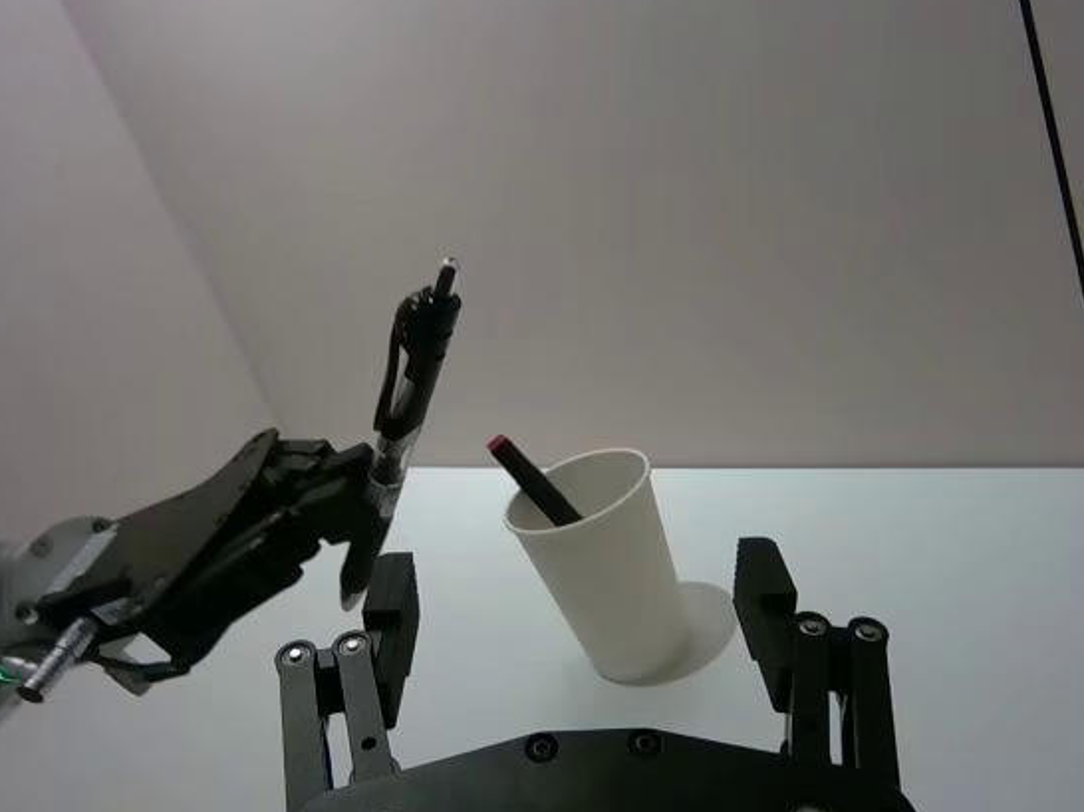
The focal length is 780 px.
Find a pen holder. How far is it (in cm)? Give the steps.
Position in the image: (602, 566)
Edges: (560, 466), (679, 656)
Apparent size = √((679 - 560)² + (656 - 466)²) = 224 px
Physical size ≈ 13.0 cm
Depth = focal length × physical size / apparent size = 780 × 13.0 / 224 = 45.3 cm
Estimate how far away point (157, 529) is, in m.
0.28
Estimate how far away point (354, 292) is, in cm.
83.2
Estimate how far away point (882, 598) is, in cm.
43.7
